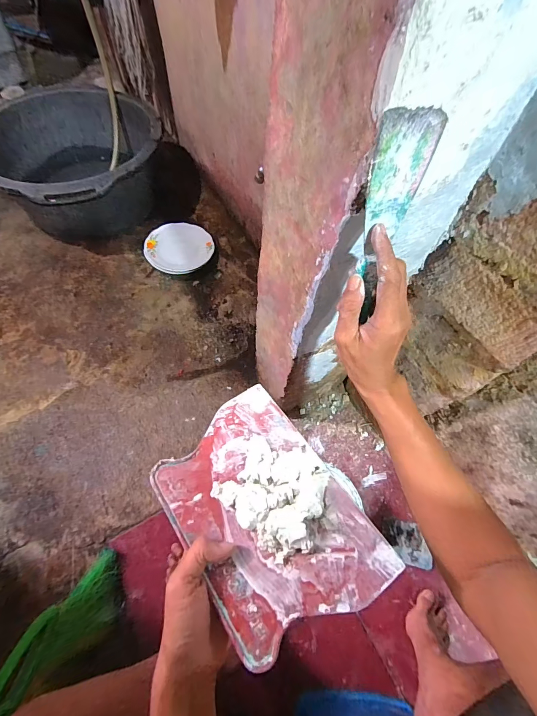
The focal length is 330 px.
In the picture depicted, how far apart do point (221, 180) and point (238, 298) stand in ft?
1.406

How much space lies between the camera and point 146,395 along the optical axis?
2.702 ft

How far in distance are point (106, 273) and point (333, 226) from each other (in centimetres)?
98.4

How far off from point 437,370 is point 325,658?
550 millimetres

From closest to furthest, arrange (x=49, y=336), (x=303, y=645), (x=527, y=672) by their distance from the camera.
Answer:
(x=527, y=672) < (x=303, y=645) < (x=49, y=336)

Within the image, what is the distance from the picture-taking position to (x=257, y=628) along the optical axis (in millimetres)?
256

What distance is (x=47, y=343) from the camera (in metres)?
0.914

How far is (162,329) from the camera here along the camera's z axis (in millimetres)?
961

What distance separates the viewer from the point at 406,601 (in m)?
0.646

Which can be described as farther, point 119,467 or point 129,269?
point 129,269

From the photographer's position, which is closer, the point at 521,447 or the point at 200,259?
the point at 521,447

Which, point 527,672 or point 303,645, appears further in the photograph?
point 303,645

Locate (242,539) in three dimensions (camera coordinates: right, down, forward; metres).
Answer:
(-0.022, 0.157, 0.287)

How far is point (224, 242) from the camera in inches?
43.93

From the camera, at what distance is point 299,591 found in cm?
26.8

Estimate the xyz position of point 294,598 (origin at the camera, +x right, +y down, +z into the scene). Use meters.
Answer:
(0.021, 0.192, 0.266)

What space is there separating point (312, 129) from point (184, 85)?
42.07 inches

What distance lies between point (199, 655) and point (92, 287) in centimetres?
103.1

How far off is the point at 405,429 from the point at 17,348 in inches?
39.68

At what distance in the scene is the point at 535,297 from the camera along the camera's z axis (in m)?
0.357

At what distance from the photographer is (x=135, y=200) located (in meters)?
1.168

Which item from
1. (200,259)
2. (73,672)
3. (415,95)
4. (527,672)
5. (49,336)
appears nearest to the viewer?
(415,95)

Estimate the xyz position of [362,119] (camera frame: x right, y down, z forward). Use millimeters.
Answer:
(66, -167, 233)
